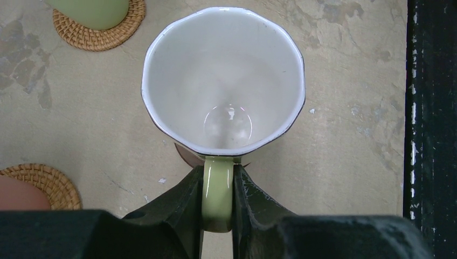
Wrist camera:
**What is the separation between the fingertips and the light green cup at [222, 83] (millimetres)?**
Estimated at 60 mm.

